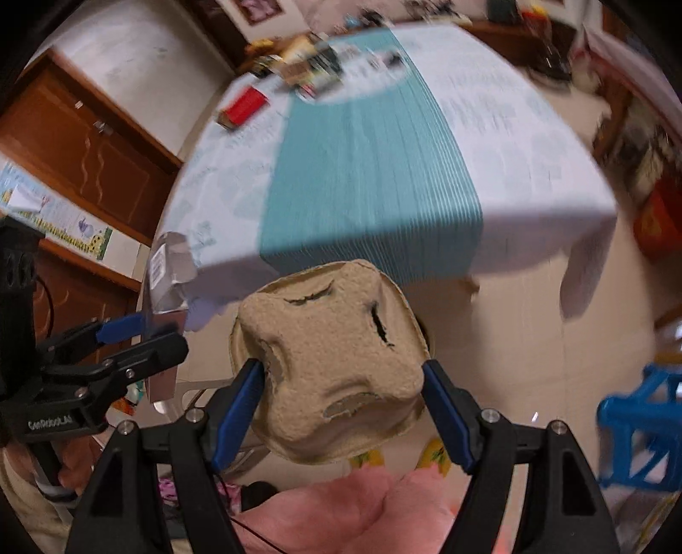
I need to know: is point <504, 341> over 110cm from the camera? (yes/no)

no

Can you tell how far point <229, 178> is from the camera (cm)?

It's about 33.6cm away.

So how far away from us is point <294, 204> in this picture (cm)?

About 27.1cm.

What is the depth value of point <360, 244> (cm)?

24.1cm, roughly.

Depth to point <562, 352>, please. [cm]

I'd estimate 61.7cm.

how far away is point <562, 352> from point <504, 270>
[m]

Straight line: 0.669m.

